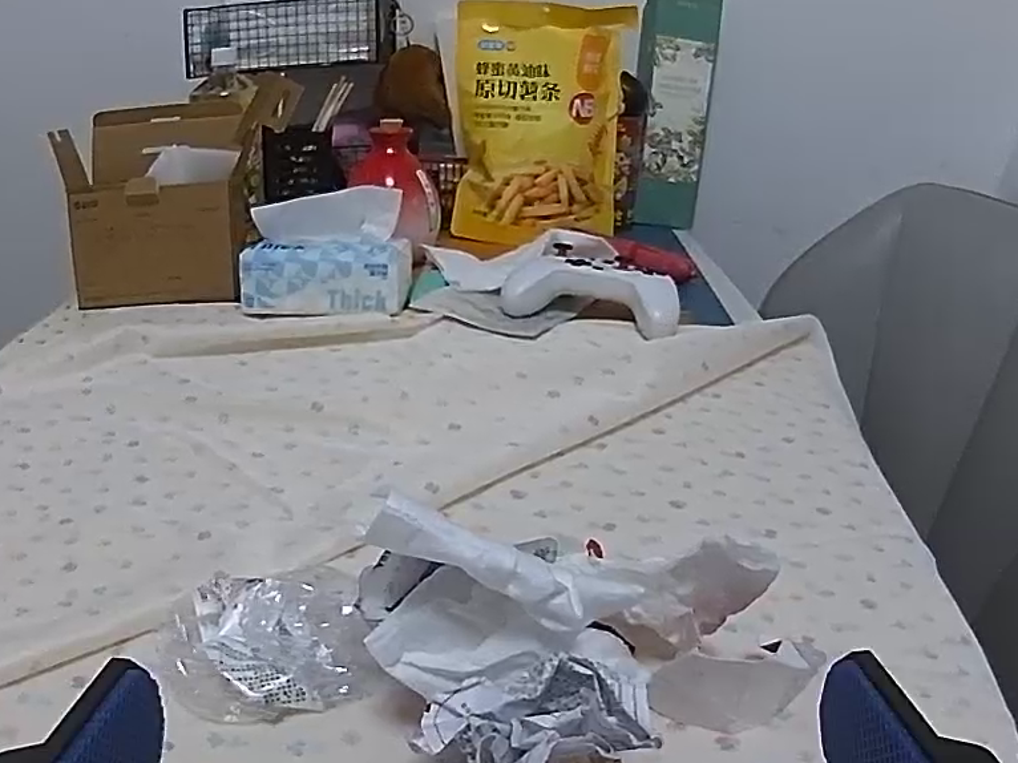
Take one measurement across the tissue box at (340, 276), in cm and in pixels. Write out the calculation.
Actual size ≈ 14.6 cm
Opposite edges: (239, 276), (411, 276)
Apparent size = 411 - 239 = 172 px
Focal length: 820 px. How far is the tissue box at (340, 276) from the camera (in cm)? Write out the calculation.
Distance from the camera = focal length · actual size / apparent size = 820 · 14.6 / 172 = 69.6 cm
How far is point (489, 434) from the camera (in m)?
0.50
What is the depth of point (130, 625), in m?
0.33
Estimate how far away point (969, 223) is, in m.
0.69
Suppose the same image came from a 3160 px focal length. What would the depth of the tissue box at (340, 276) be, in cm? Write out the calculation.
Distance from the camera = focal length · actual size / apparent size = 3160 · 14.6 / 172 = 268.2 cm
